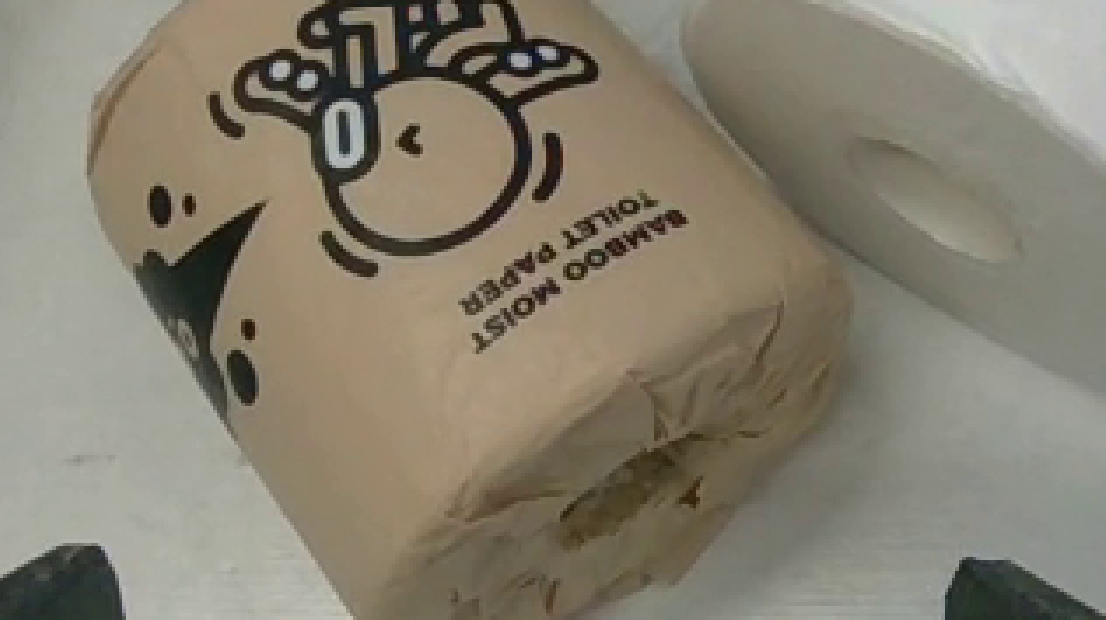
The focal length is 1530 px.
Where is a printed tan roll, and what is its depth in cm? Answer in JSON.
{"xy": [488, 292], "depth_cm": 24.0}
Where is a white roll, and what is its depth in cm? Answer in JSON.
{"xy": [1065, 22], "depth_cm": 22.1}
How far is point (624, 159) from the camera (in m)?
0.250
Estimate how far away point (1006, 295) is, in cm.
29.1
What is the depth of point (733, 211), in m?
0.250
